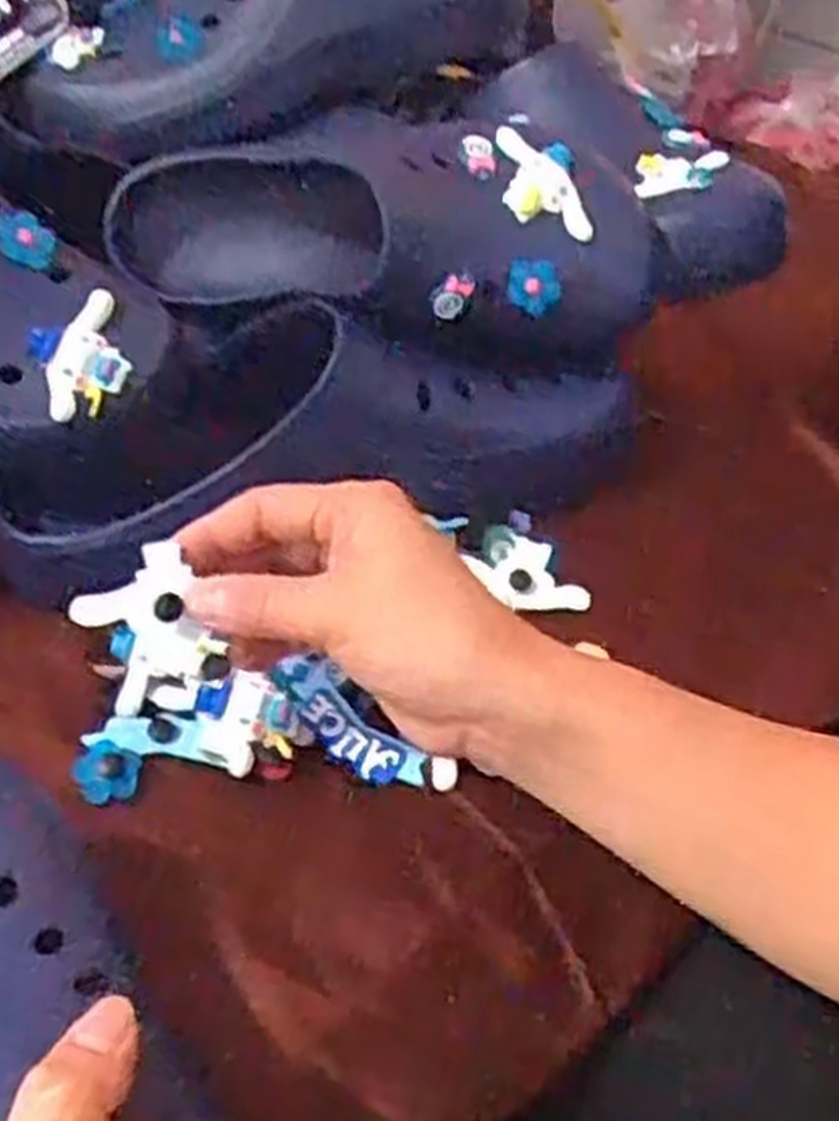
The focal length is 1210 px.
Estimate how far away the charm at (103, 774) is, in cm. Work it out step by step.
Edge pixels: (71, 772), (142, 772)
True size: about 2.8 cm
Apparent size = 142 - 71 = 71 px
Depth = focal length * true size / apparent size = 1210 * 2.8 / 71 = 47.7 cm
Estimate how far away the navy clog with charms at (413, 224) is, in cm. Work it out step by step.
Edge pixels: (119, 181), (659, 267)
True size: about 25.8 cm
Apparent size = sqrt((659 - 119)^2 + (267 - 181)^2) = 547 px
Depth = focal length * true size / apparent size = 1210 * 25.8 / 547 = 57.1 cm
